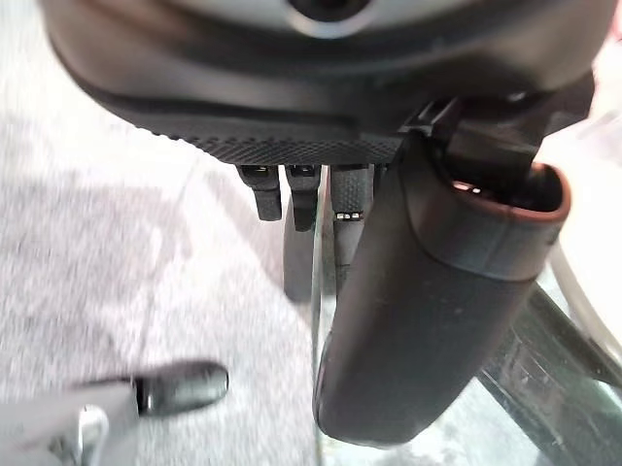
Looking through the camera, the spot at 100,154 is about 48.9 centimeters away.
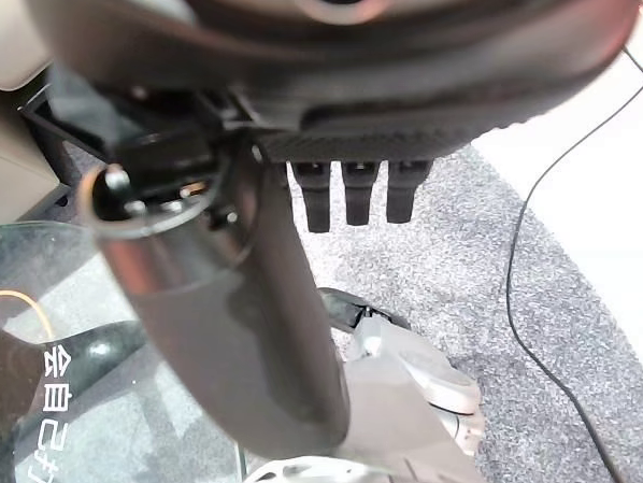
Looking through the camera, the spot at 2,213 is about 60.0 centimeters away.
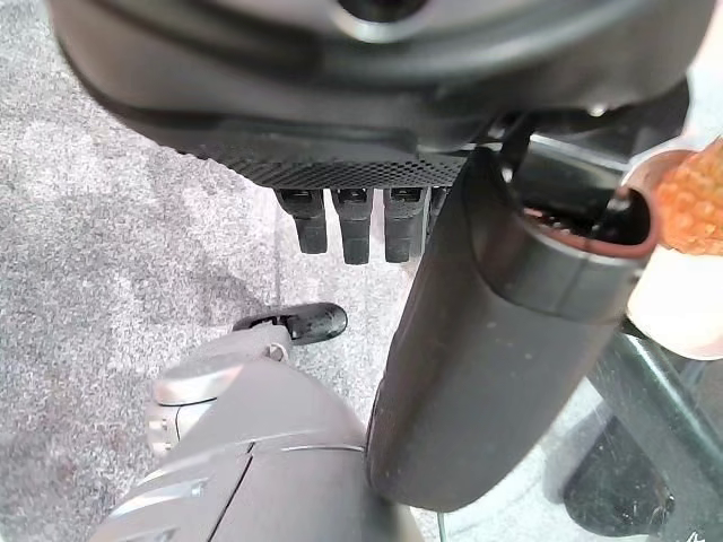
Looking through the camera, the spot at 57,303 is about 50.3 centimeters away.
